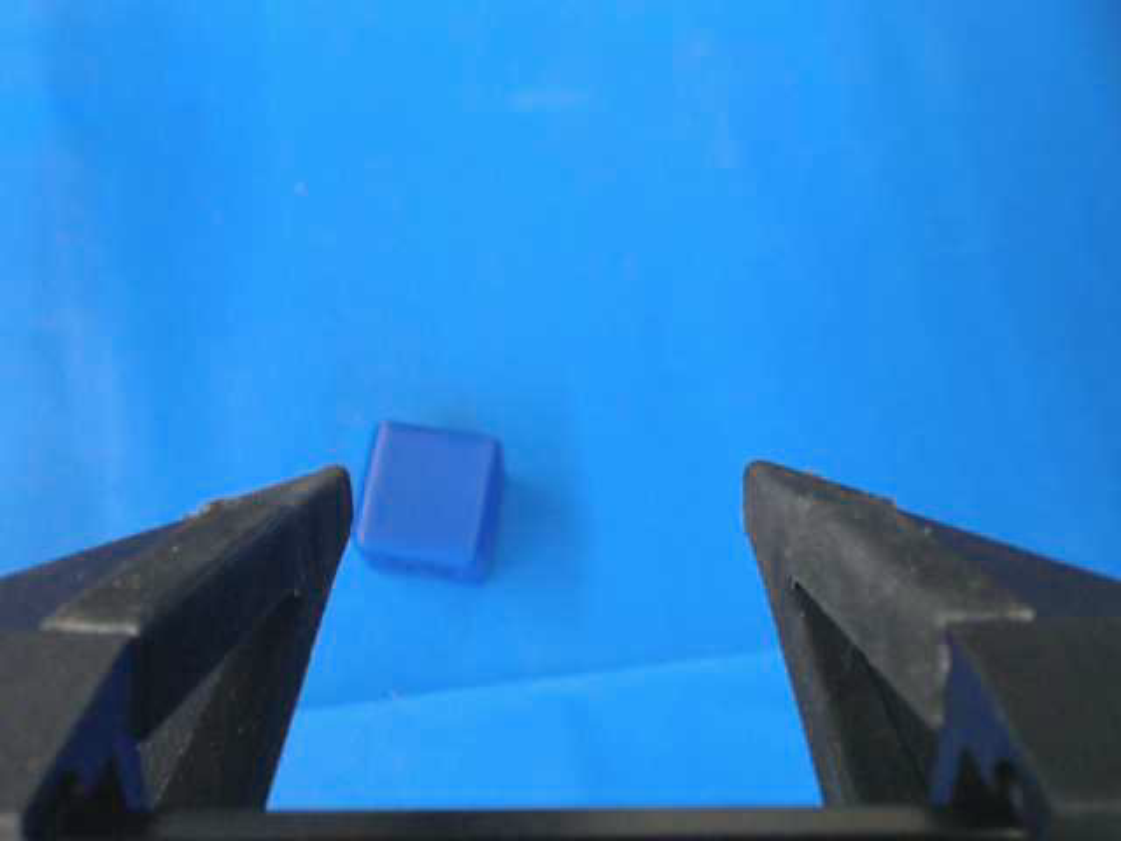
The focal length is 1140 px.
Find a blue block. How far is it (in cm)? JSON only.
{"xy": [433, 480], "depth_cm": 35.1}
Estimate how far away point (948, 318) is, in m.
0.415
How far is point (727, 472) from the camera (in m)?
0.395
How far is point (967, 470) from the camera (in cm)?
39.9
